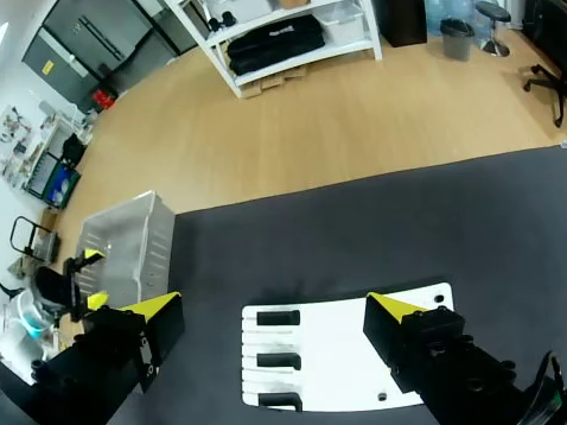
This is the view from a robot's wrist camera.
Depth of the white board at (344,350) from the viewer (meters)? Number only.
0.29
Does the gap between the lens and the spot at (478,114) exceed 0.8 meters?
yes
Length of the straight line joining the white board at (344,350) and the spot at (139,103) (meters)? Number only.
3.67
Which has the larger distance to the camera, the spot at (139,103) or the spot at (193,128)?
spot at (139,103)
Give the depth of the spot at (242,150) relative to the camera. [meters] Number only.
1.60
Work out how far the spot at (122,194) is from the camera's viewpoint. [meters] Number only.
2.02
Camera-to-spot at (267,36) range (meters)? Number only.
1.55
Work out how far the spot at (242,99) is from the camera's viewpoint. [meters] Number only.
1.85
